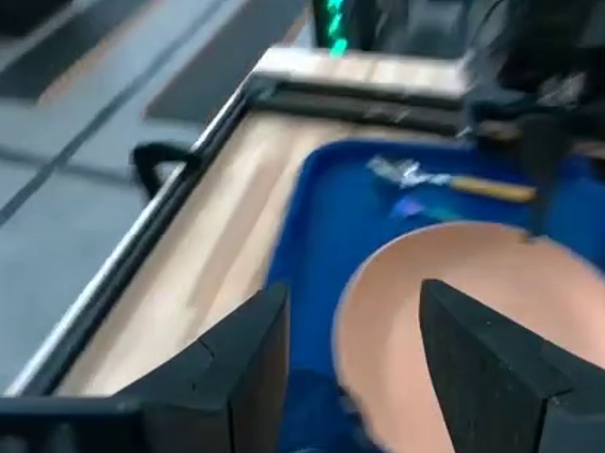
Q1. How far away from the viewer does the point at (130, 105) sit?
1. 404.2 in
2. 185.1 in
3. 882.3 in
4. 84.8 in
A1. 4

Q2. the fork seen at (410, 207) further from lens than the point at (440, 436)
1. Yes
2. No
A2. 1

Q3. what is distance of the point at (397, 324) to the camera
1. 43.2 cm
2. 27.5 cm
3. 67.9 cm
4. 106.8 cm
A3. 1

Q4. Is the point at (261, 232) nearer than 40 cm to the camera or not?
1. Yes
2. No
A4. 2

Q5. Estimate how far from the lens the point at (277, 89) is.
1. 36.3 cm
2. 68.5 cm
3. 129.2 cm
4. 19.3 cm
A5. 2

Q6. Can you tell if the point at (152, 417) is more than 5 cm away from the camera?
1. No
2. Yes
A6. 1

